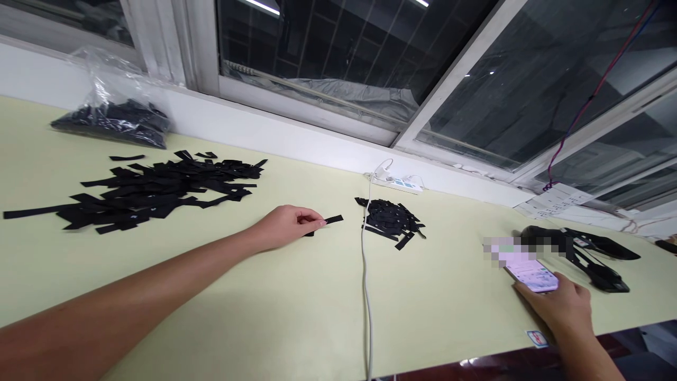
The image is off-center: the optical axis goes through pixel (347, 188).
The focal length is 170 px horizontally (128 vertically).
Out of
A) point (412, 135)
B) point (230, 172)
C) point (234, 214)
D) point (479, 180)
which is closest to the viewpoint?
point (234, 214)

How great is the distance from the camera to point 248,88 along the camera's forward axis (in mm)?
530

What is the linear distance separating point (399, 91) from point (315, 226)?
83.9cm

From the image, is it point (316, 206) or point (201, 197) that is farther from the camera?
point (316, 206)

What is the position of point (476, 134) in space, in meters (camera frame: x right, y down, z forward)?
(1.016, -0.565, 1.336)

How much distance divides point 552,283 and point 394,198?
44.4 cm

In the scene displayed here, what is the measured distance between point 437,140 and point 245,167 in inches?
38.85

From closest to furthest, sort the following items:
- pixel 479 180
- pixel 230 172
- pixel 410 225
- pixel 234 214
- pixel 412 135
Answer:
1. pixel 234 214
2. pixel 230 172
3. pixel 410 225
4. pixel 412 135
5. pixel 479 180

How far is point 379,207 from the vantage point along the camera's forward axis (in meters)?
0.474

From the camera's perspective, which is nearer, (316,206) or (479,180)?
(316,206)

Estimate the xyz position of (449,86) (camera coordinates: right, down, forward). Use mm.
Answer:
(312, -415, 520)

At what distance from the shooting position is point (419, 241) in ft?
1.396

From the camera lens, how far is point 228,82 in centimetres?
51.0

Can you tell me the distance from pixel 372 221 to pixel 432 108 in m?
0.538

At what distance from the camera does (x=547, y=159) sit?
829 millimetres

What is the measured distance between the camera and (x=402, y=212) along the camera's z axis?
491 mm

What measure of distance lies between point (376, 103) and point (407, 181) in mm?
489

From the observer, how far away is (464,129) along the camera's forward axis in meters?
1.410

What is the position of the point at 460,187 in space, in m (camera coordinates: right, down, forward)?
(0.570, -0.011, 0.854)

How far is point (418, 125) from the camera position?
61.4 centimetres

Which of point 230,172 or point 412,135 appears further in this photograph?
point 412,135

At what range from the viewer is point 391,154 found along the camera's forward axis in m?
0.671

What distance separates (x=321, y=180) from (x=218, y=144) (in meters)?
0.350
